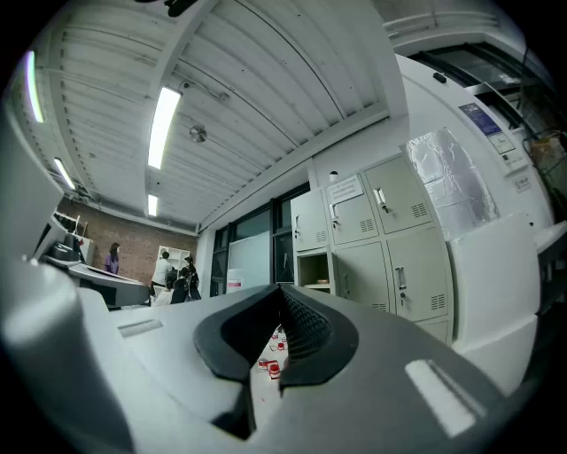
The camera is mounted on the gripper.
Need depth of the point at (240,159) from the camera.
1.939 m
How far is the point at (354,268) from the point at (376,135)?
1.469 m
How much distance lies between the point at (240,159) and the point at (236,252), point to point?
2.032 m
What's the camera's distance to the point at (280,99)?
1.150 m
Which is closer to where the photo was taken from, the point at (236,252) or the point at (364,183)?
the point at (364,183)
